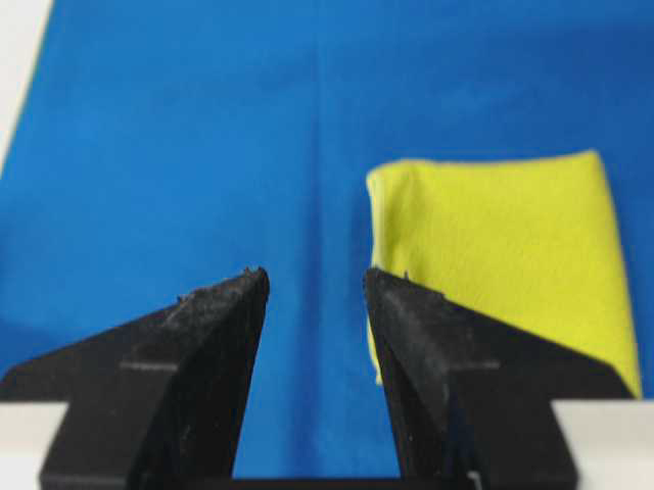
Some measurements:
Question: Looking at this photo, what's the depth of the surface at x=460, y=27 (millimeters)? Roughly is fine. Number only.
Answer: 507

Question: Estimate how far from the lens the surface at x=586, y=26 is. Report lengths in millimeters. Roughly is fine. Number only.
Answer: 493

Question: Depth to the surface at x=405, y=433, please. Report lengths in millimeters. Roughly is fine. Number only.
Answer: 120

